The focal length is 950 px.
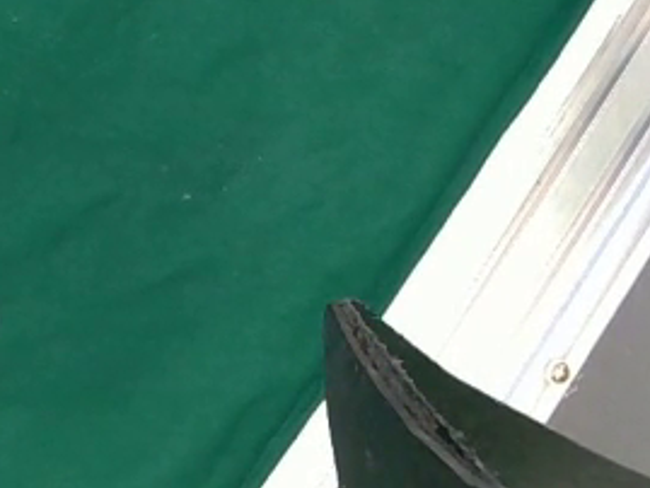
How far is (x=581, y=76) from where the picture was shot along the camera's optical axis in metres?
0.443

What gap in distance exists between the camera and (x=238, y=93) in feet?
1.212

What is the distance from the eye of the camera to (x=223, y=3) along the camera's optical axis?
1.181 ft

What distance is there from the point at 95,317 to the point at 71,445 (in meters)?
0.052

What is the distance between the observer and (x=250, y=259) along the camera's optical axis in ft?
1.261

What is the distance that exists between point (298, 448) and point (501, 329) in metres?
0.110

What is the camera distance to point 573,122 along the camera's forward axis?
44.6 centimetres

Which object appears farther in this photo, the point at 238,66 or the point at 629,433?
the point at 629,433

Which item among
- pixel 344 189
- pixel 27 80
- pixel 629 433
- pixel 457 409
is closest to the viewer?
pixel 457 409

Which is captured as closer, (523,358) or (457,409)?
(457,409)

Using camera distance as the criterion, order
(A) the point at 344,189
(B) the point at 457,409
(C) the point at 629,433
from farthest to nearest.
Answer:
1. (C) the point at 629,433
2. (A) the point at 344,189
3. (B) the point at 457,409

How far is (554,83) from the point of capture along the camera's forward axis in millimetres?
436

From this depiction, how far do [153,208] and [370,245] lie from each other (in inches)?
3.80

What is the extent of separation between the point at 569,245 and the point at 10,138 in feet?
0.857

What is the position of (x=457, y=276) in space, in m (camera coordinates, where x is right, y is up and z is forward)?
(0.057, -0.014, 0.433)

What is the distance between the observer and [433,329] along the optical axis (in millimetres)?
433

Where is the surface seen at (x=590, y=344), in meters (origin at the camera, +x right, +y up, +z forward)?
(0.125, -0.047, 0.478)

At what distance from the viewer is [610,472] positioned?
0.282 feet

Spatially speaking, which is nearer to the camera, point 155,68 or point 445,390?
point 445,390

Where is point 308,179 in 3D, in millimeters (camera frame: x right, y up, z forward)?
(-8, 26, 390)

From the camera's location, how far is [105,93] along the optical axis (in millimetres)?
345

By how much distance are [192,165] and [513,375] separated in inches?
7.46

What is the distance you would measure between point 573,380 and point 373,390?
1.265 feet
